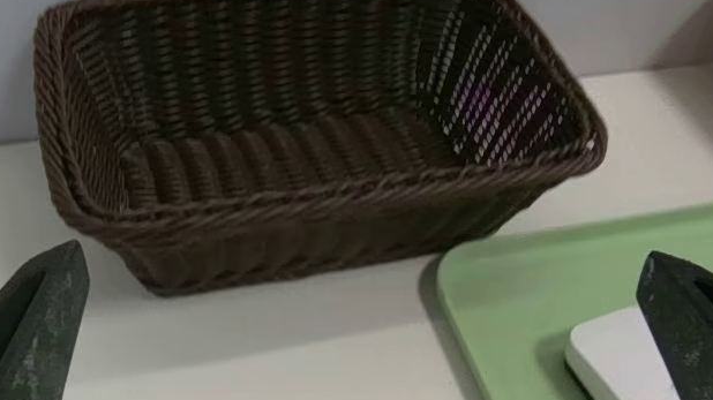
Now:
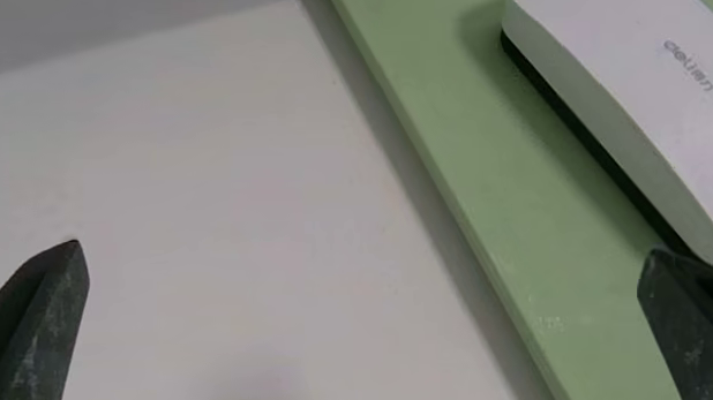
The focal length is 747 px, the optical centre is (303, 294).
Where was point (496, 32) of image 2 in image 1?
[561, 359]
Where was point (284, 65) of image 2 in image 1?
[418, 367]
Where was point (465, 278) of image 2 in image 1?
out of view
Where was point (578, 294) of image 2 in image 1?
out of view
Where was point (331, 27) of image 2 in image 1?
[451, 343]
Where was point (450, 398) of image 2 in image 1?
out of view
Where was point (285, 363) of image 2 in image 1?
out of view
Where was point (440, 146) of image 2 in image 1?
out of view
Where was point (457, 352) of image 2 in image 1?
out of view
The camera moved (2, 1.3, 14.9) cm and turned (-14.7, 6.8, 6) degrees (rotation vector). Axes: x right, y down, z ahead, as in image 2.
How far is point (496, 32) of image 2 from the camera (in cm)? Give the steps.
Same point in image 1: (561, 359)
Lens distortion: small
Corrected for the turn = (561, 359) rotated by (14.7, -6.8, -6) degrees = (463, 145)
Disparity in y = 145 - 32 = 113 px
Pixels from centre = 145 - 294 = -149 px
Depth = (focal length * move down - pixels from centre * move ahead) / disparity = (747 * 1.3 - (-149) * 14.9) / 113 = (971.1 - (-2220.1)) / 113 = 3191.2 / 113 = 28.2 cm
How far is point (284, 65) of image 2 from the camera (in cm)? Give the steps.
Same point in image 1: (418, 367)
Lens distortion: small
Corrected for the turn = (418, 367) rotated by (14.7, -6.8, -6) degrees = (326, 167)
Disparity in y = 167 - 65 = 102 px
Pixels from centre = 167 - 294 = -127 px
Depth = (focal length * move down - pixels from centre * move ahead) / disparity = (747 * 1.3 - (-127) * 14.9) / 102 = (971.1 - (-1892.3)) / 102 = 2863.4 / 102 = 28.1 cm
